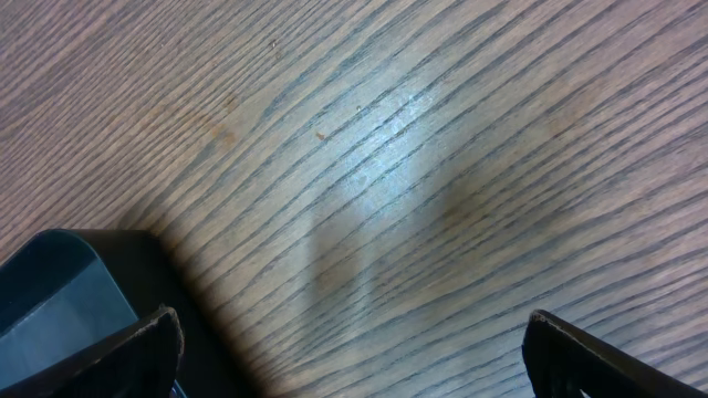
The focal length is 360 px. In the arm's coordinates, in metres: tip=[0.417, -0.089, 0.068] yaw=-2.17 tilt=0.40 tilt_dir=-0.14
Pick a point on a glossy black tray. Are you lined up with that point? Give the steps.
Glossy black tray: at (55, 289)
Where the gripper would land: (381, 260)
Gap right in the picture ≈ -0.189 m
Gap up in the picture ≈ -0.027 m
Picture right, in the arm's axes = (cos(yaw), sin(yaw)) = (cos(-2.17), sin(-2.17)) = (-0.564, -0.826)
Picture up, in the arm's axes = (-sin(yaw), cos(yaw)) = (0.826, -0.564)
Move = gap right × picture right + gap up × picture up = -0.189 × (-0.564, -0.826) + (-0.027) × (0.826, -0.564) = (0.084, 0.171) m
Goal = tip + move = (0.417, -0.089) + (0.084, 0.171) = (0.501, 0.082) m
Length of the move = √(0.084² + 0.171²) = 0.191 m
Lined up (within 0.02 m)? 0.191 ≥ 0.02, so no
